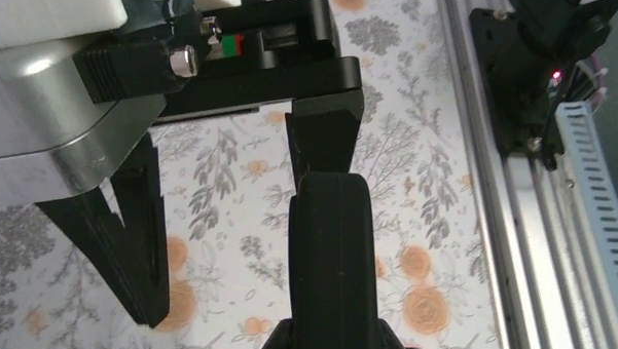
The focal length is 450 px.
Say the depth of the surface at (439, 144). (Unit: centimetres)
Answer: Looks like 44.0 cm.
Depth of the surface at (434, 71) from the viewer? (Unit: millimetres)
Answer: I'd estimate 484 mm.
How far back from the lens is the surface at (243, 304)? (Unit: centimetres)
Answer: Around 34.5 cm.
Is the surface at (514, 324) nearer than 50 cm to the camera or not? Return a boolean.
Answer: True
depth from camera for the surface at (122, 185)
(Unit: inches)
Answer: The surface at (122, 185) sits about 7.3 in away.
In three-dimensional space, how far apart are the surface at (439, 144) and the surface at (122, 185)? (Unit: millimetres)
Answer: It comes to 329 mm.
